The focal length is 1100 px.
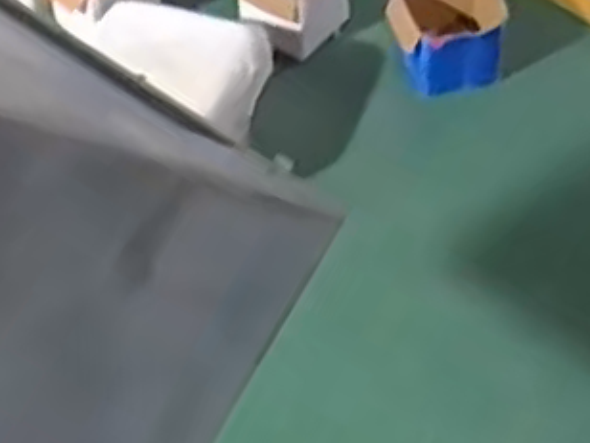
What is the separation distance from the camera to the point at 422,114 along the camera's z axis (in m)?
1.627

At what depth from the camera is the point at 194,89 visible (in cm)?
146.4

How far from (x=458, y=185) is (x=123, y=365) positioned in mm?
1257

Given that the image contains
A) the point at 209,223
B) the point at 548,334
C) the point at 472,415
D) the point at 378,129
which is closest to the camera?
the point at 209,223

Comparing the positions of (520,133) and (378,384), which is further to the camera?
(520,133)

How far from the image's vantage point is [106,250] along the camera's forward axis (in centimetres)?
35.0

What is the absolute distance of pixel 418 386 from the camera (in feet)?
4.191

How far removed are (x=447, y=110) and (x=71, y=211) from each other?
1.347 m

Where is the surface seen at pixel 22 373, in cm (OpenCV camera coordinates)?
(-8.8, 4.9, 35.4)

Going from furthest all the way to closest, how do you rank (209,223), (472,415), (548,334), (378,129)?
(378,129) → (548,334) → (472,415) → (209,223)

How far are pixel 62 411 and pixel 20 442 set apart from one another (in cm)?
1.9

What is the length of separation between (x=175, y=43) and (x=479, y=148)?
479mm

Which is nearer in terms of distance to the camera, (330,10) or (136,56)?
(136,56)

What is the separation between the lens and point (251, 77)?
4.876 feet

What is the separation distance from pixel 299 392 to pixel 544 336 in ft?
1.309

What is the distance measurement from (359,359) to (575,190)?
46.6 centimetres

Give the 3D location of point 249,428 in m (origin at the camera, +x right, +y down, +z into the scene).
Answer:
(-0.052, 0.236, 1.255)

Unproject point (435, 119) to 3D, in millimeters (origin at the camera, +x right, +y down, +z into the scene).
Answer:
(209, -151, 1628)

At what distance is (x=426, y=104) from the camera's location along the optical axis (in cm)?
162.5

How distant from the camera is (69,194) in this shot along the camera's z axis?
31.7 centimetres

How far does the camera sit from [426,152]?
5.358 feet

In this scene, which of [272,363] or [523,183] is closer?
[272,363]

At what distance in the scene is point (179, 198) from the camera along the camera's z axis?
0.362 m
